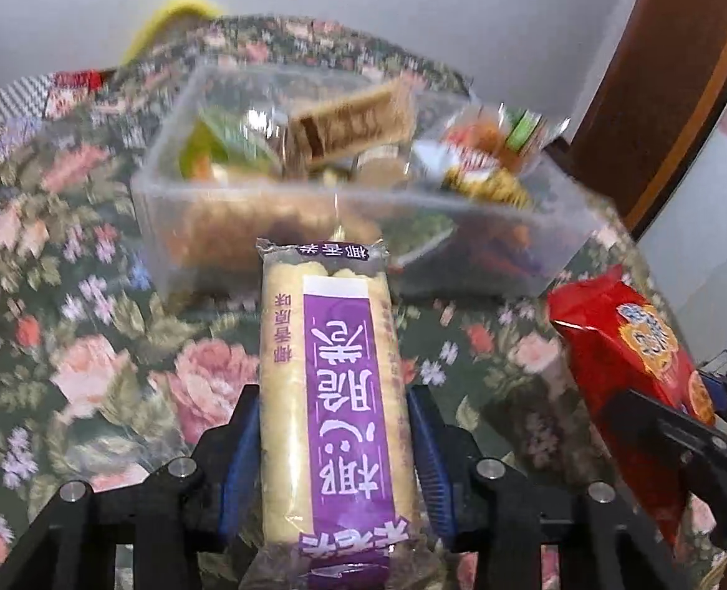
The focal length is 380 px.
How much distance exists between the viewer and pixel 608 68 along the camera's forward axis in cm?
154.6

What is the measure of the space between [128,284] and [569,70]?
232.0 centimetres

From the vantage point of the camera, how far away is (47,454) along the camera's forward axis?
0.116 metres

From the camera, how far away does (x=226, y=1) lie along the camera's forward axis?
1036mm

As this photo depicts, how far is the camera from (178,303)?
0.188 metres

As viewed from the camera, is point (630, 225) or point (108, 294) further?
point (630, 225)

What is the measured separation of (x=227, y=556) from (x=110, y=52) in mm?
1625

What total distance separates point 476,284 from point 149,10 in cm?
150.1

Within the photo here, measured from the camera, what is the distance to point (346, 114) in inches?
8.53

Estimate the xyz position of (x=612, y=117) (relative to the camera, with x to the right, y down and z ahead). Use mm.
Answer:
(1390, -972, 1620)

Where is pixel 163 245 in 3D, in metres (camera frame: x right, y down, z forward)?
(-0.090, -0.023, 0.156)

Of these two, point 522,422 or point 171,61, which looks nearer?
point 522,422

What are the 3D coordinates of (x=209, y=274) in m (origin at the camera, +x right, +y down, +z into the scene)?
(-0.076, -0.010, 0.181)

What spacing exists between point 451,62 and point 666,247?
48.03 inches

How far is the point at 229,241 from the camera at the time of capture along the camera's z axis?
0.165m

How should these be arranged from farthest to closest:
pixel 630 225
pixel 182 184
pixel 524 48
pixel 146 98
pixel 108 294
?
pixel 524 48
pixel 630 225
pixel 146 98
pixel 108 294
pixel 182 184

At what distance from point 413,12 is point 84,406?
170.9 centimetres

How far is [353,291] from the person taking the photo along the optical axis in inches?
4.97

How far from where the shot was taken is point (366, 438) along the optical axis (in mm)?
98

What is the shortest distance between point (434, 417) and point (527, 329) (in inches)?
6.56

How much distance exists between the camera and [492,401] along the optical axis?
0.196m

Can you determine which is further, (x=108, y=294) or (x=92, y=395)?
(x=108, y=294)

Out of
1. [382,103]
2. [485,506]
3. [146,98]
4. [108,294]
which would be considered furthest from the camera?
[146,98]
